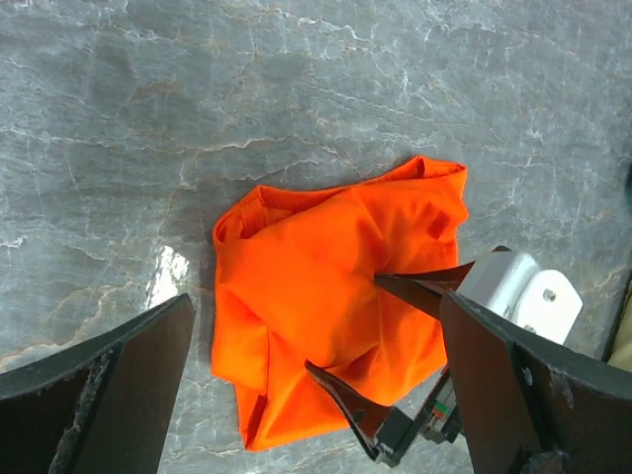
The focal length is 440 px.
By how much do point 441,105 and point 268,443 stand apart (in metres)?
0.30

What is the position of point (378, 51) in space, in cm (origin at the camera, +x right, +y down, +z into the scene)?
(4.6, -13.6, 32.2)

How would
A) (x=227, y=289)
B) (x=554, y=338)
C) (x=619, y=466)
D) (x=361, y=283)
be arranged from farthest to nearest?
(x=361, y=283), (x=227, y=289), (x=554, y=338), (x=619, y=466)

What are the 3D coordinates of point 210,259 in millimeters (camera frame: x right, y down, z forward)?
(-67, 15, 280)

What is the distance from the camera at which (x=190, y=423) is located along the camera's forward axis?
0.29 meters

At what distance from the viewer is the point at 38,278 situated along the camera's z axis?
229mm

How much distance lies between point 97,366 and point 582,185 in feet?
1.90

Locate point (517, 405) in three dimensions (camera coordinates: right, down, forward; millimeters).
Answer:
(43, 36, 90)

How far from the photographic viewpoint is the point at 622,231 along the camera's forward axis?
0.61m

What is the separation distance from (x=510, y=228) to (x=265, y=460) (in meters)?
0.33

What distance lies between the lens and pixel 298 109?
0.967 feet

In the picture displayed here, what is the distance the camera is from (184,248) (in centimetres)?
26.9

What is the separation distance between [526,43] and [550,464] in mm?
435

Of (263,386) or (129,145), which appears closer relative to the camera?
(129,145)

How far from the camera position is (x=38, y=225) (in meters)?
0.23

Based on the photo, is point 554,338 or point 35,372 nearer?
point 35,372

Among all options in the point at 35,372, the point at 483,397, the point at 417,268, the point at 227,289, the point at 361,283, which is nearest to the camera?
the point at 35,372

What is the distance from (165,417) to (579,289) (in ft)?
1.97

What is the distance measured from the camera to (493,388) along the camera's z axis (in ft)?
0.34

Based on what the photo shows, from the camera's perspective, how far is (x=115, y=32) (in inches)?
8.98

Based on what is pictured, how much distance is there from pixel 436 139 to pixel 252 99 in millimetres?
172

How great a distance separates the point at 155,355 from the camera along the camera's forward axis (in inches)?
4.50

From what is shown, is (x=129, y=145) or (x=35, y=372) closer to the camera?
(x=35, y=372)
